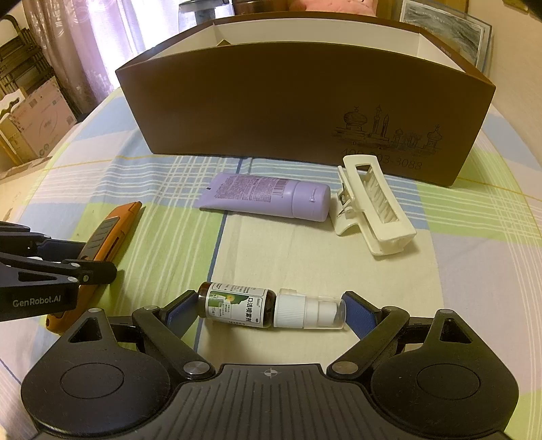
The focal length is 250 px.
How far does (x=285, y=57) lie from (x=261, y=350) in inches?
7.92

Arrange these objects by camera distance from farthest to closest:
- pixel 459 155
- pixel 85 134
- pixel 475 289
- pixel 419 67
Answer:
pixel 85 134 > pixel 459 155 > pixel 475 289 > pixel 419 67

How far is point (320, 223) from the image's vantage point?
0.197 m

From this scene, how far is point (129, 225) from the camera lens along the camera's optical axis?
20.5 centimetres

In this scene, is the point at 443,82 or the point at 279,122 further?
the point at 279,122

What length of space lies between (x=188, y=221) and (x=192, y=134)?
0.095m

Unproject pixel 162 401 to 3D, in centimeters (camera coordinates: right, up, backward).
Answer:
(-2.4, -3.6, -4.3)

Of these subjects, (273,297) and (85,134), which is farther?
(85,134)

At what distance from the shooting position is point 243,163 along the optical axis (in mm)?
247

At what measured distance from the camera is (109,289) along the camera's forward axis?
179mm

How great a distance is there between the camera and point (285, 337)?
15.1 centimetres

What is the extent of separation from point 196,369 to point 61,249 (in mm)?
196

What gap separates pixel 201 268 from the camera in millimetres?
185

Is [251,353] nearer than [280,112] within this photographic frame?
Yes

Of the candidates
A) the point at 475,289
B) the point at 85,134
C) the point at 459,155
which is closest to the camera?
the point at 475,289

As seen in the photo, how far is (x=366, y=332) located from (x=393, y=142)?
0.531 ft

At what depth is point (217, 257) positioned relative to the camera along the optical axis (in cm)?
18.9

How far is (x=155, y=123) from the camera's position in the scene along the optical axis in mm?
230

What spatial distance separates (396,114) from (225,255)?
0.570ft

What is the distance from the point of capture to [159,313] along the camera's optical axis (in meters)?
0.095

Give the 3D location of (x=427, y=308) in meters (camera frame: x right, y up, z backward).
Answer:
(0.110, -0.052, -0.149)

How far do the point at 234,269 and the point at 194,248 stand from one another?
0.040 metres

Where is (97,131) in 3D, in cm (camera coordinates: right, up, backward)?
(-30.2, 18.0, -33.8)
